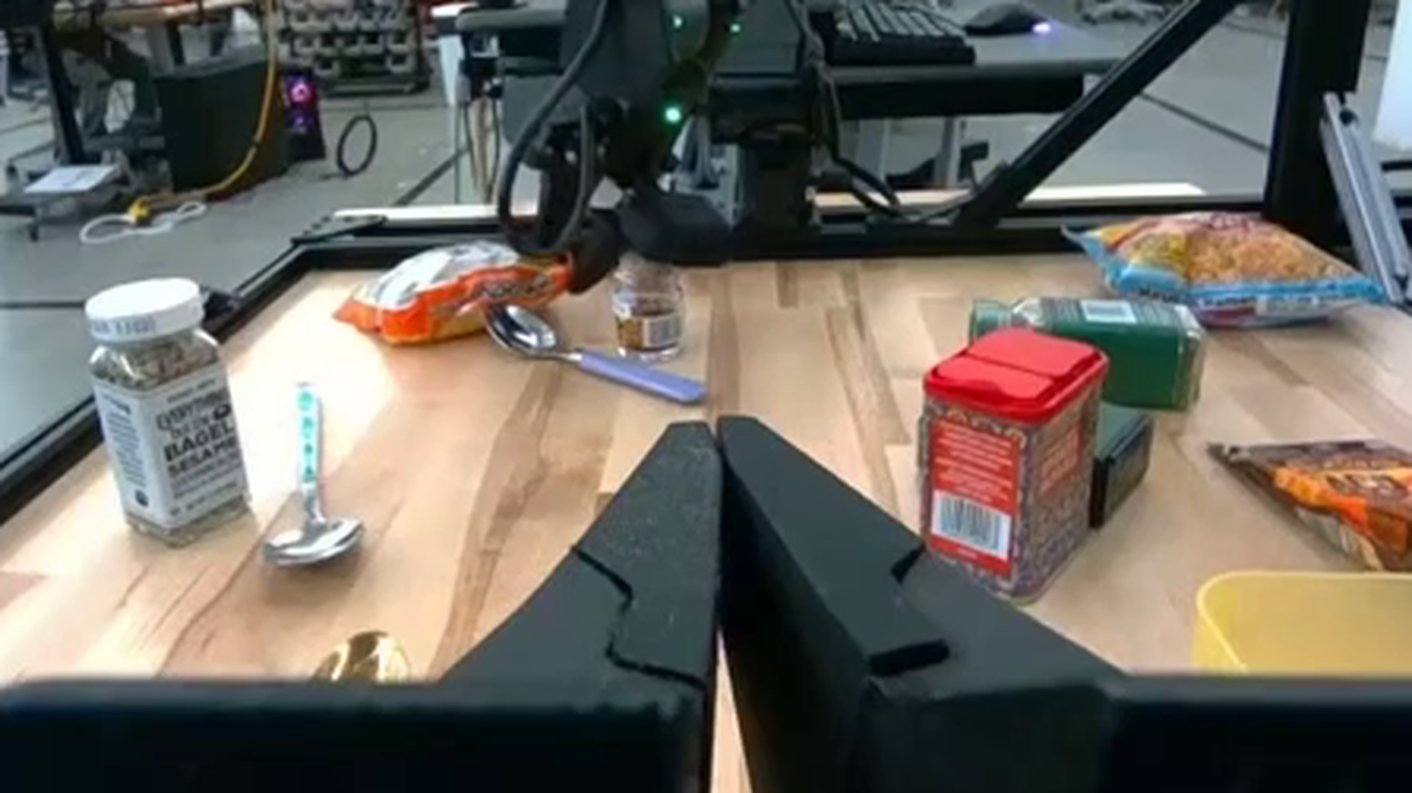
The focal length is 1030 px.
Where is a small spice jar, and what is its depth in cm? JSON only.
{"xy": [159, 377], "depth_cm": 42.7}
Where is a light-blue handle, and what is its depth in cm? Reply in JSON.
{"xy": [617, 368], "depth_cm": 57.8}
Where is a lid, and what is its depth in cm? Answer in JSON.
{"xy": [146, 308], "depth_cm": 42.2}
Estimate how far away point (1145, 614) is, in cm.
36.0
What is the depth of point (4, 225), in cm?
430.3
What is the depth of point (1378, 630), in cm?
26.8
